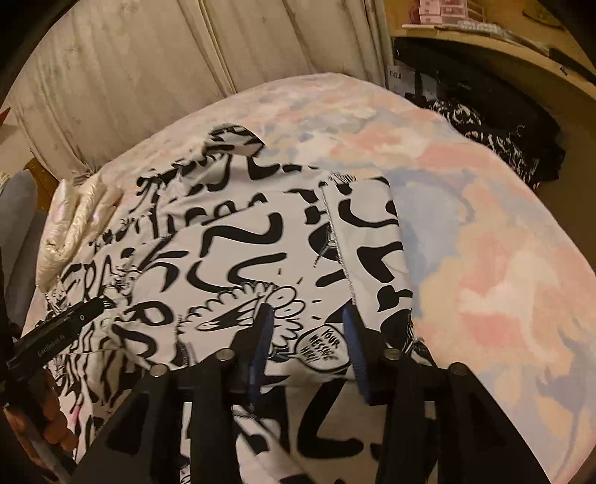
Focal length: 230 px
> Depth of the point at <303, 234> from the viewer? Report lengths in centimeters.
28.1 cm
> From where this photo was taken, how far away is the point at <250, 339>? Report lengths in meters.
0.090 m
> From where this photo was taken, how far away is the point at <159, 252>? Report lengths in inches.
12.3 in
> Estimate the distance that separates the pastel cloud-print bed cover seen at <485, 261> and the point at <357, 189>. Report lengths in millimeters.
202 mm
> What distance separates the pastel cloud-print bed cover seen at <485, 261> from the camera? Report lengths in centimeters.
22.3 cm
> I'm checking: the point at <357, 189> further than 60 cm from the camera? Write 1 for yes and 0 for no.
0
